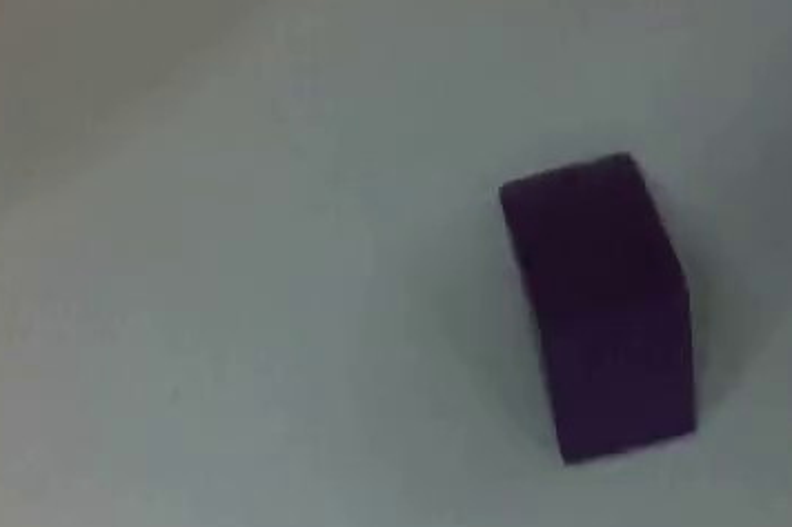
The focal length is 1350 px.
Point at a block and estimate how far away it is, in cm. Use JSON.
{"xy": [599, 303], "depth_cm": 25.0}
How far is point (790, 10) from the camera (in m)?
0.286
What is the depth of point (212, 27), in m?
0.284
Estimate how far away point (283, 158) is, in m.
0.284
